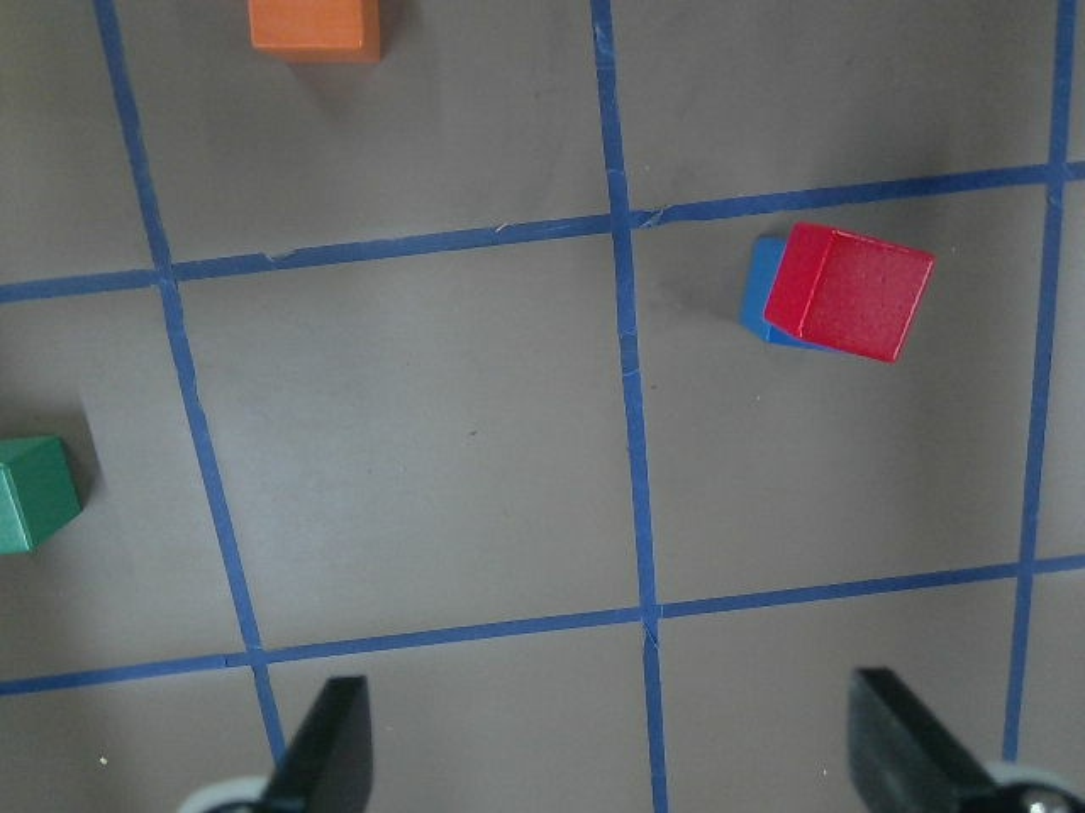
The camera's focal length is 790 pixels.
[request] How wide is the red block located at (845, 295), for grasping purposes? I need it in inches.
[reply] 2.4 in.
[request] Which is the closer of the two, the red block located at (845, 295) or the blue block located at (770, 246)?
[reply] The red block.
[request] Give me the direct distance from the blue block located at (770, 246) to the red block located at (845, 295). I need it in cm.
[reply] 7.3 cm.
